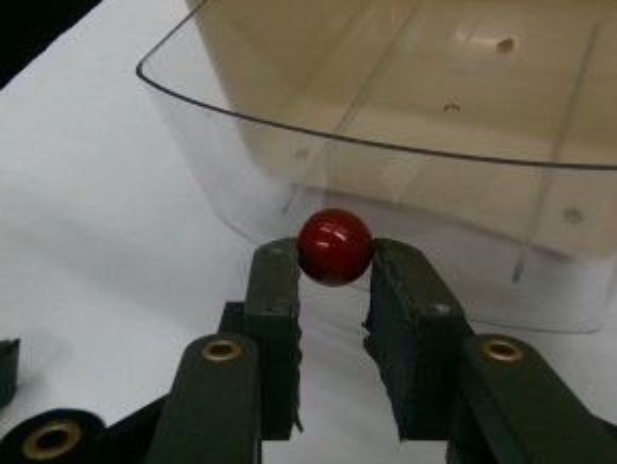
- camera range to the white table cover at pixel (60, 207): 8.7 in
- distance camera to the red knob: 3.8 in
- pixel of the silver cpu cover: Can't see any silver cpu cover
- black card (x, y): Not in view
